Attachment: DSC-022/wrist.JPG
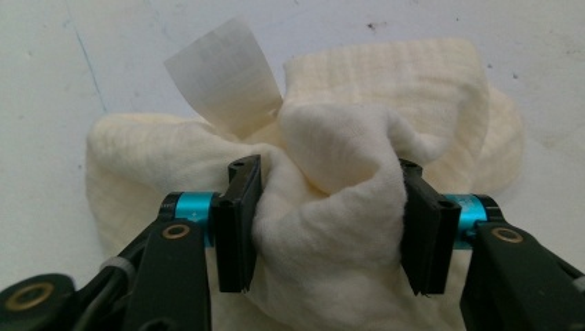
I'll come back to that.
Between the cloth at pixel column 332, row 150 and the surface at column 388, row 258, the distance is four centimetres.
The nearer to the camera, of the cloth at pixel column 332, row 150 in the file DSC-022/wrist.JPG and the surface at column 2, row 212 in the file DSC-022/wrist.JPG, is the cloth at pixel column 332, row 150 in the file DSC-022/wrist.JPG.
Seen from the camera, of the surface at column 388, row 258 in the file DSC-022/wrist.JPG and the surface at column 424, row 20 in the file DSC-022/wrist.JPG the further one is the surface at column 424, row 20 in the file DSC-022/wrist.JPG.
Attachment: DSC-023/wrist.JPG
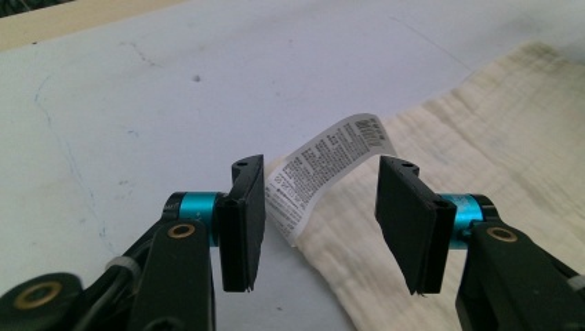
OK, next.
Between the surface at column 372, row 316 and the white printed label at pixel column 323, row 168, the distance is eight centimetres.
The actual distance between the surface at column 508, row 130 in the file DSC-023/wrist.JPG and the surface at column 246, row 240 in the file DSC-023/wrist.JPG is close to twenty-two centimetres.
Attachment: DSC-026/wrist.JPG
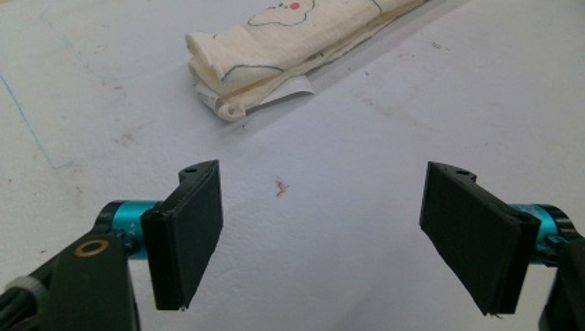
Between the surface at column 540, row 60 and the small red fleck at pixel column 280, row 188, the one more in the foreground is the small red fleck at pixel column 280, row 188.
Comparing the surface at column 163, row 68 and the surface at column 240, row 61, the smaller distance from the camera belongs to the surface at column 240, row 61.
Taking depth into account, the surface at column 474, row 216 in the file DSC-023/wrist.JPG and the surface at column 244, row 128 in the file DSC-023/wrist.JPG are fourteen centimetres apart.
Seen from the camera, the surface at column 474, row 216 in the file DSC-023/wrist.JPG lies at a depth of eight centimetres.
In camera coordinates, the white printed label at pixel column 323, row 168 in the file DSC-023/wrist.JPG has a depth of sixteen centimetres.
